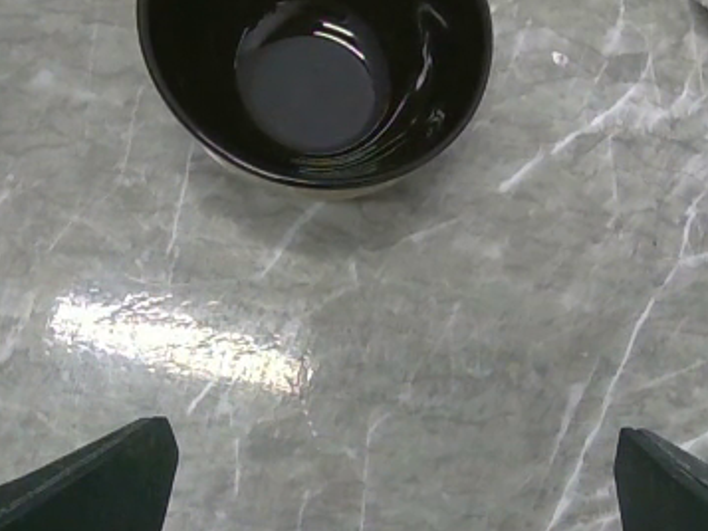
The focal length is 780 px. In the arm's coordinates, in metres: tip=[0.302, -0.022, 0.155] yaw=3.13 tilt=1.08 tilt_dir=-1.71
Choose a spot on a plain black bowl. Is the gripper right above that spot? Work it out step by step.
Plain black bowl: at (314, 16)
Spot straight below the gripper: (321, 466)
Gap right in the picture: about -0.011 m
Gap up in the picture: about 0.168 m
Picture right, in the arm's axes = (cos(yaw), sin(yaw)) = (cos(3.13), sin(3.13)) = (-1.000, 0.012)
Picture up, in the arm's axes = (-sin(yaw), cos(yaw)) = (-0.012, -1.000)
Move = gap right * picture right + gap up * picture up = -0.011 * (-1.000, 0.012) + 0.168 * (-0.012, -1.000) = (0.009, -0.168) m
Target = tip + move = (0.302, -0.022) + (0.009, -0.168) = (0.311, -0.190) m
Length of the move = sqrt(0.009^2 + (-0.168)^2) = 0.168 m
Lined up (within 0.02 m)? 0.168 >= 0.02, so no
